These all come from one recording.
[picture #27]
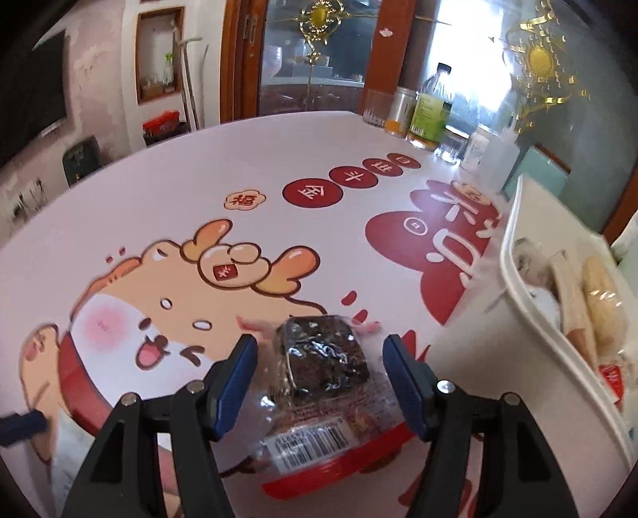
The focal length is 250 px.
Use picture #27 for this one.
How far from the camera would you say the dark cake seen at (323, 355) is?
~107 mm
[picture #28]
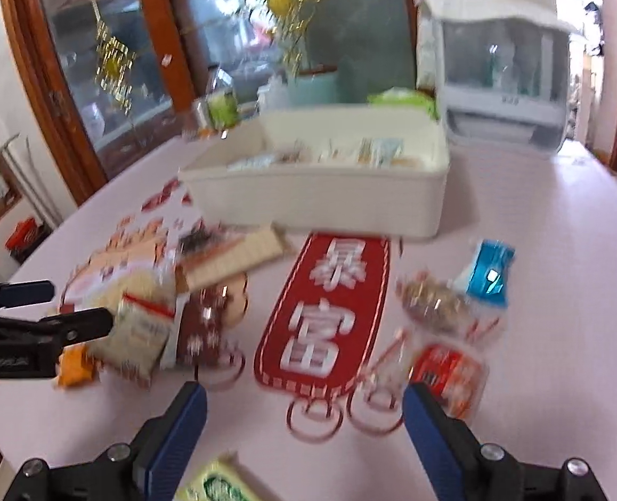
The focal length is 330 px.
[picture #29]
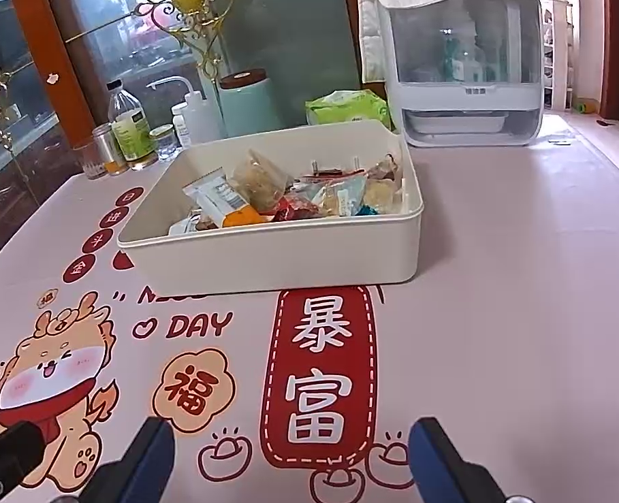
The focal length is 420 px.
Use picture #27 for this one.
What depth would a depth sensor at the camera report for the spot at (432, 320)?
~147 mm
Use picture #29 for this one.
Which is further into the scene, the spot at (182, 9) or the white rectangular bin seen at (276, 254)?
the spot at (182, 9)
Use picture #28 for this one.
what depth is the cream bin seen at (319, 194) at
~317 mm
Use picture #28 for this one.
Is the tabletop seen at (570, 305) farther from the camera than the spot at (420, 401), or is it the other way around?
the tabletop seen at (570, 305)
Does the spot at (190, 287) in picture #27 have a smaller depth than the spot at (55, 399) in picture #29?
yep
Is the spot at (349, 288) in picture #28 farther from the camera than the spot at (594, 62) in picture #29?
nope
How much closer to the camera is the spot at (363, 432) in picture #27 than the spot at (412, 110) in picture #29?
481 mm
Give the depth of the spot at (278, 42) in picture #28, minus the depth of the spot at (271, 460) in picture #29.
396 mm
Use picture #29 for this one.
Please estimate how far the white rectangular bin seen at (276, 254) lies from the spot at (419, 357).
~156 mm
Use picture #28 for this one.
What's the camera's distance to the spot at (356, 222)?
~326 mm
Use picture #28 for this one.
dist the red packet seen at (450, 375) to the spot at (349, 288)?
~128 mm
